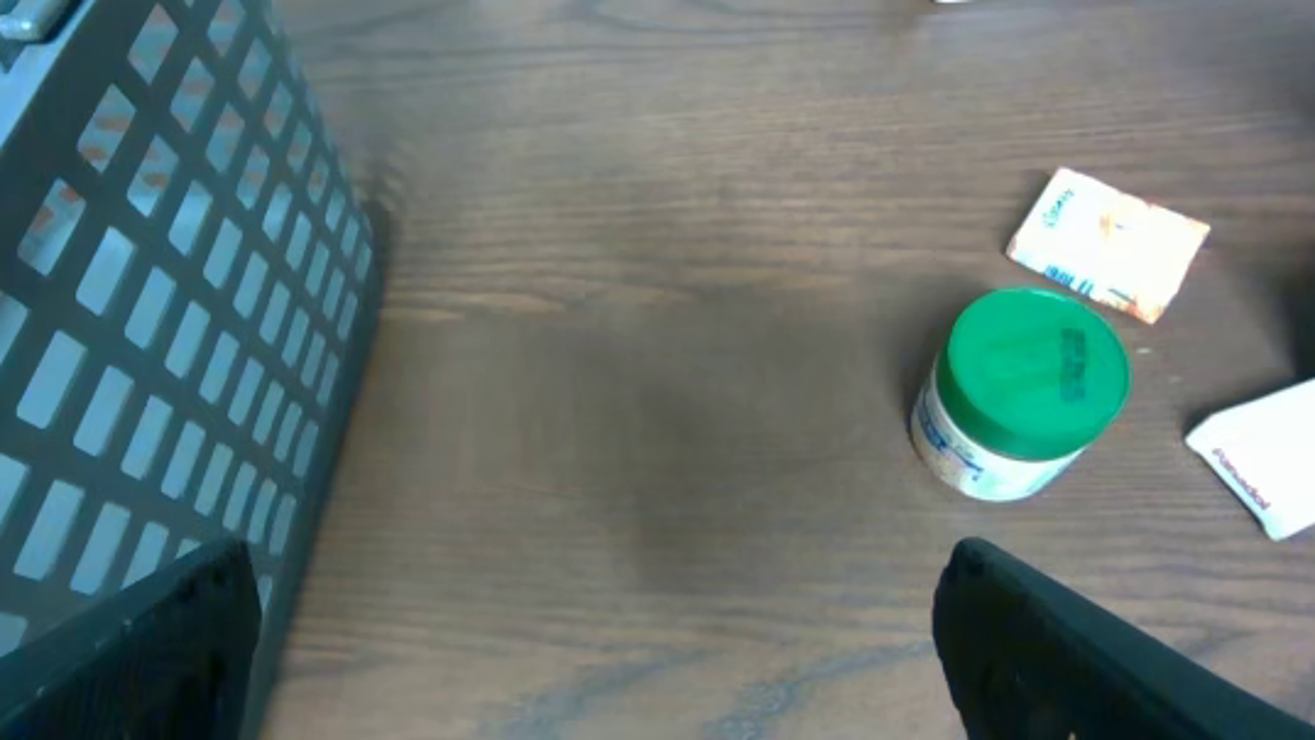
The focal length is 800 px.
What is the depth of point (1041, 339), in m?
0.313
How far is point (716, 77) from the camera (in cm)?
52.0
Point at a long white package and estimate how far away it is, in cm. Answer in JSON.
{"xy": [1284, 447], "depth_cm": 33.7}
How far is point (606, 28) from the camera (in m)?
0.560
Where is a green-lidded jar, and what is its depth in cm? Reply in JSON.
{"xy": [1022, 395], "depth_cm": 30.3}
